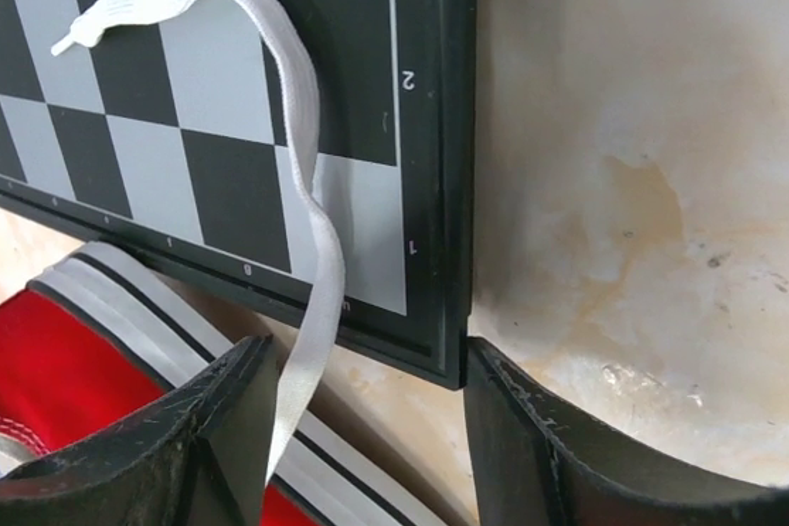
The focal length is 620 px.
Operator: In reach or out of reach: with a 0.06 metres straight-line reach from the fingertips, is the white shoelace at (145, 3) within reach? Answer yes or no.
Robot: no
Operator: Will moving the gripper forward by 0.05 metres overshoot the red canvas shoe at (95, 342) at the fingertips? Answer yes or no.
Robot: yes
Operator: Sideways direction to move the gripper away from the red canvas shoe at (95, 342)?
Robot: right
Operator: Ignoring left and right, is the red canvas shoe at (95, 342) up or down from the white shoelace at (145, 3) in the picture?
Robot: down
